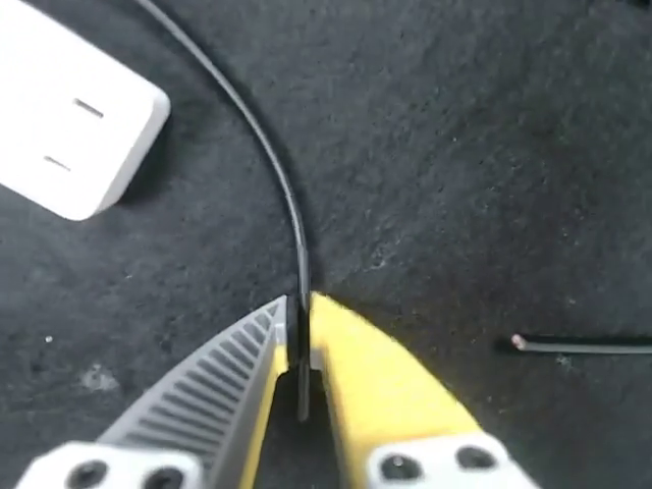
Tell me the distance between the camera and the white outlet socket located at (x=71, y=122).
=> Approx. 8.2 cm.
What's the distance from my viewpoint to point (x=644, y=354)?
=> Approx. 12.9 cm.
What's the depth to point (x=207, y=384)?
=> Approx. 9.5 cm.
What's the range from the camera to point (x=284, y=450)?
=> Approx. 12.1 cm.
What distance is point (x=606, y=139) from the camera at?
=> Approx. 11.4 cm.
